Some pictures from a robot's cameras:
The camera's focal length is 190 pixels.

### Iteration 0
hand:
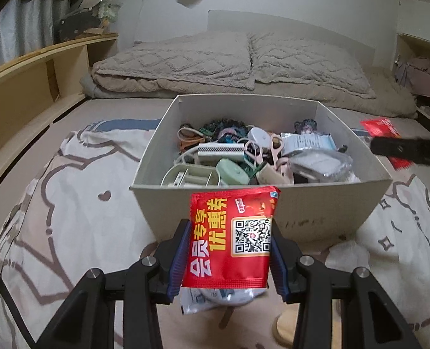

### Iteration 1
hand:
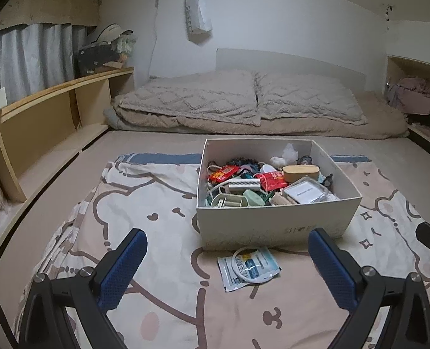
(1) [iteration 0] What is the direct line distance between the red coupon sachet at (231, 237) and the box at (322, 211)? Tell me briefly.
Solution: Just about 14.4cm.
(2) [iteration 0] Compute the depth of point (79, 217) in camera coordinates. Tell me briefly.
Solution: Approximately 25.5cm.
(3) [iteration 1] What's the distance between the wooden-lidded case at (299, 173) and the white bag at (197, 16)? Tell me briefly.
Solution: About 103.7cm, straight-line.
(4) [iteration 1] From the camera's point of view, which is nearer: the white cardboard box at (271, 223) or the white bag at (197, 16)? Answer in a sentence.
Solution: The white cardboard box is closest.
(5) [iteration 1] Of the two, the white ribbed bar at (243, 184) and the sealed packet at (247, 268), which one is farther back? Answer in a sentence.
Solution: The white ribbed bar is further away.
